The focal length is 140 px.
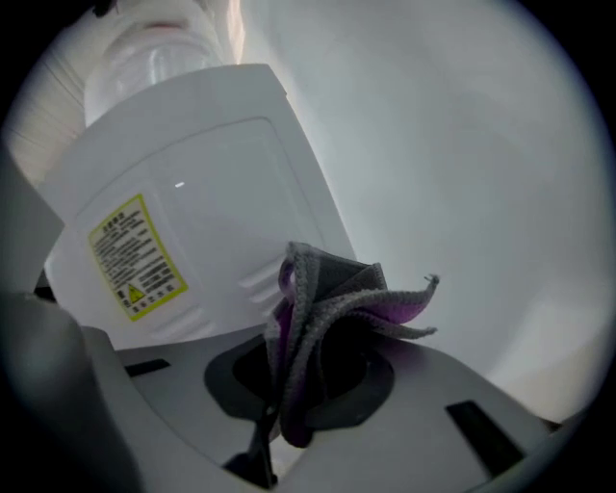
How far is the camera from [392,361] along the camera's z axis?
1.78 inches

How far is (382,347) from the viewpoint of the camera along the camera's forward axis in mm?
58

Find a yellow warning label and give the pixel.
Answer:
[134, 255]
